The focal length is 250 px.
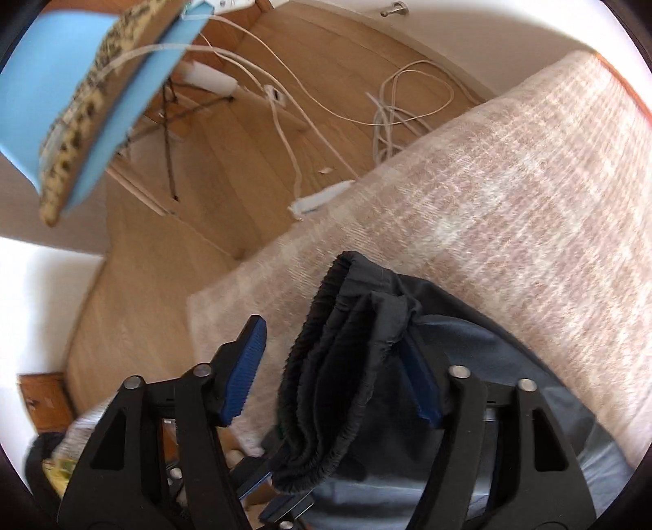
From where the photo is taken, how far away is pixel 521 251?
0.104 m

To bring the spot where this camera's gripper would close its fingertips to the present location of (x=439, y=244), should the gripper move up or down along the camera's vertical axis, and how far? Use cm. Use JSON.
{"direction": "up", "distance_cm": 4.3}

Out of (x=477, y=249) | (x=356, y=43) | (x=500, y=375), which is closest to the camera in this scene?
(x=500, y=375)

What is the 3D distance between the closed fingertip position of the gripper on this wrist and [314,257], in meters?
0.039

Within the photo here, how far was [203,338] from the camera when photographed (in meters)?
0.154

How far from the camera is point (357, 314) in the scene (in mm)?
102

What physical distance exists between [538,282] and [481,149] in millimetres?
83

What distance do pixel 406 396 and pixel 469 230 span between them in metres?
0.087

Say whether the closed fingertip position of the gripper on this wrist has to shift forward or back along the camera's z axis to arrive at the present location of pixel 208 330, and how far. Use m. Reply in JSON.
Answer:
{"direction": "forward", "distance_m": 0.027}

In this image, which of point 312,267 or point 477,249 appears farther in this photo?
point 312,267

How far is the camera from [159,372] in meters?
0.667

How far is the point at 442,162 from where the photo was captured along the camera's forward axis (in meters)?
0.128

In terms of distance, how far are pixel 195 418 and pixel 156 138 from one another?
44.93 inches

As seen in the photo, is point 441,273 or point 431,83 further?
point 431,83

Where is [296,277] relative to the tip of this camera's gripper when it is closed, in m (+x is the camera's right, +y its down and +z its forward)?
(-0.018, -0.025, 0.012)

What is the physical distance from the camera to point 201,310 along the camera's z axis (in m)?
0.170

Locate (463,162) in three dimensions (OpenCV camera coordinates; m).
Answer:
(0.079, -0.054, 0.122)

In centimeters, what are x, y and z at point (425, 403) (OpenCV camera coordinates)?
(3.3, 4.9, 7.0)

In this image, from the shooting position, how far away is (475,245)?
0.112 meters

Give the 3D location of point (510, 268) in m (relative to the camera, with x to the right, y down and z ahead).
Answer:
(0.095, 0.006, 0.104)

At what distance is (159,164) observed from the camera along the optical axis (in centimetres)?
75.6

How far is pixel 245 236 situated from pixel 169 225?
0.368m

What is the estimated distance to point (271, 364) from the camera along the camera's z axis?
0.132m

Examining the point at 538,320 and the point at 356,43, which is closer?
the point at 538,320

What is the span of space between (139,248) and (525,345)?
41.06 inches

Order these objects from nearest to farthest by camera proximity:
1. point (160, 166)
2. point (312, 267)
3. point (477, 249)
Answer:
point (477, 249), point (312, 267), point (160, 166)
